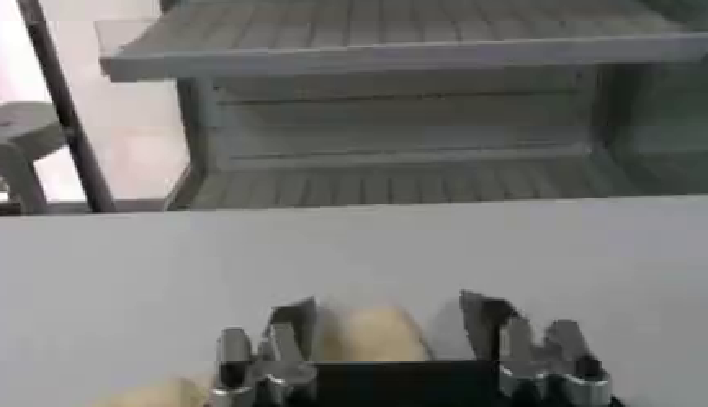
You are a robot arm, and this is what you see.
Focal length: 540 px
nearer of pixel <592, 26> and pixel <296, 219> - pixel <296, 219>
closer to camera (pixel <636, 224> vs pixel <694, 394>) - pixel <694, 394>
camera range to pixel <697, 378> - 18 cm
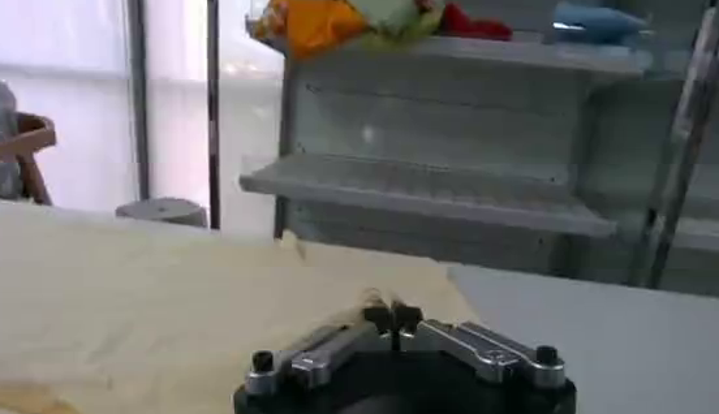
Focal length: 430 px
nearer of pixel <197, 139> and pixel <349, 197> - pixel <349, 197>
closer to camera (pixel <211, 220> vs pixel <85, 68>) - pixel <211, 220>
camera range to pixel <606, 175> - 121 cm
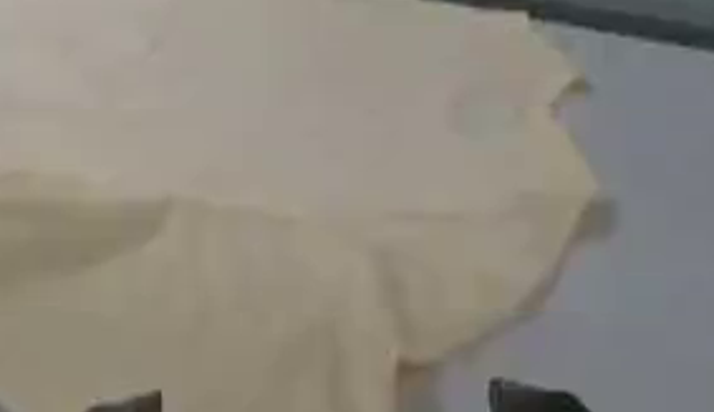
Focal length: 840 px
nearer of pixel <450, 11> and pixel <677, 18> - pixel <450, 11>
closer to camera (pixel <558, 137> vs pixel <225, 269>) - pixel <225, 269>
camera range to pixel <425, 74> - 54 cm
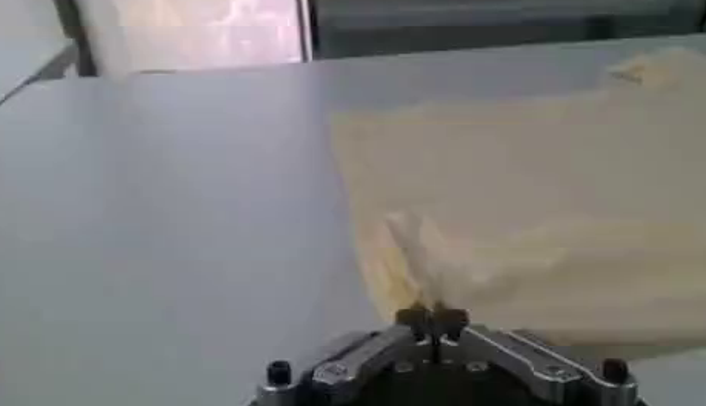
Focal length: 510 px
nearer of pixel <654, 8> and pixel <205, 114> - pixel <205, 114>
closer to camera (pixel <394, 3> vs pixel <496, 186>) - pixel <496, 186>
camera range to pixel <325, 272> - 29 cm
